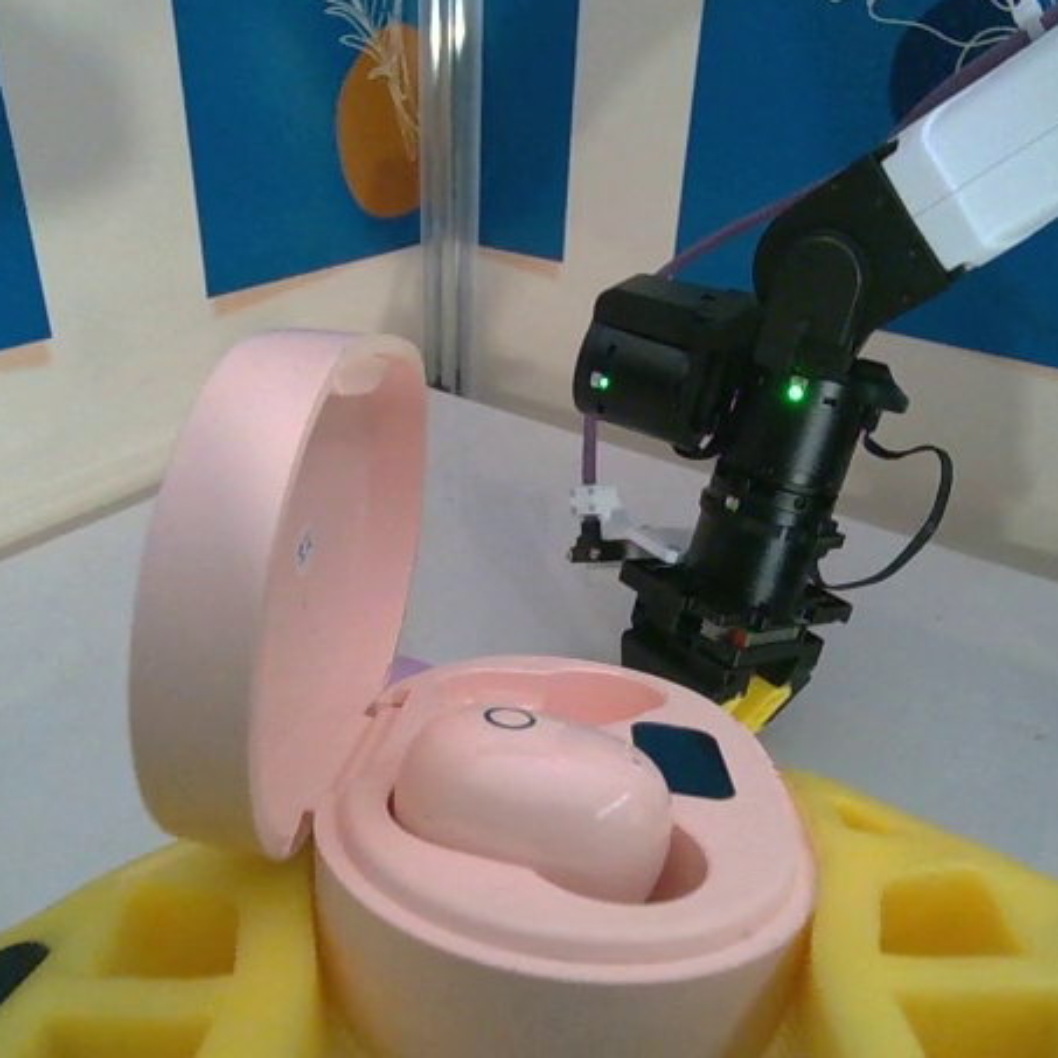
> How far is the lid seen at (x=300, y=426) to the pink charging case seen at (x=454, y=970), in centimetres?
3.5 cm
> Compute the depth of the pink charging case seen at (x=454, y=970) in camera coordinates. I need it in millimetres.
56 mm
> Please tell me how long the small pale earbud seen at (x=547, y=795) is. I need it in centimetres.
2.1 cm
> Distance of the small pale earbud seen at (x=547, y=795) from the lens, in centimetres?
6.4 cm
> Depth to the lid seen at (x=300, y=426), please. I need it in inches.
2.2 in
